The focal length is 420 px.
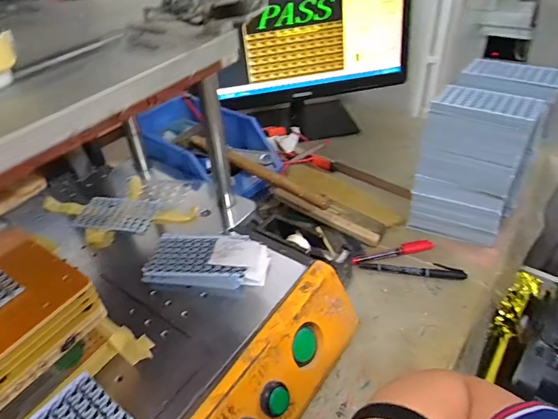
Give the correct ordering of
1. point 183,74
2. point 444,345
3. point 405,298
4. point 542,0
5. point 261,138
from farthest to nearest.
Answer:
point 542,0 > point 261,138 > point 405,298 > point 444,345 > point 183,74

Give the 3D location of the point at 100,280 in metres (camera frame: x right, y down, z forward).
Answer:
(-0.212, 0.085, 0.483)

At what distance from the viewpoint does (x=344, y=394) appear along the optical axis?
18.12 inches

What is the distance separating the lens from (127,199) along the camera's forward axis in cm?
61.2

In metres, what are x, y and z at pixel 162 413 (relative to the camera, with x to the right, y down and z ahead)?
(-0.106, 0.185, 0.372)

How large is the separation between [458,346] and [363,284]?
13.3 cm

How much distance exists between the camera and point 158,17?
382mm

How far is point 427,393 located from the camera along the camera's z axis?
369 mm

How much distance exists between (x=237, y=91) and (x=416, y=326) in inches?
21.73

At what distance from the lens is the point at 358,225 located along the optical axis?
63.6cm

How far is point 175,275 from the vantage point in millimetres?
475

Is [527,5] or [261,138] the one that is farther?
[527,5]

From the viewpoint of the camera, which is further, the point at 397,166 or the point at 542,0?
the point at 542,0

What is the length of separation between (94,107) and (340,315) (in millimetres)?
349

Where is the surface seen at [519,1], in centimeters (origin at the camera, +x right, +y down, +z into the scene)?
(63.1, -54.7, 113.3)

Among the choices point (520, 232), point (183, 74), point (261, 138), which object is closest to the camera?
point (183, 74)

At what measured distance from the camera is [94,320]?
0.391 metres

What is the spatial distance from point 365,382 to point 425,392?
0.110m

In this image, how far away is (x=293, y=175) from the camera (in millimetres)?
729

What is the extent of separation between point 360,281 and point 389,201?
18.4 cm

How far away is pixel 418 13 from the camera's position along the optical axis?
0.910 m

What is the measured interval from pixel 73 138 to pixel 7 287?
7.72 inches
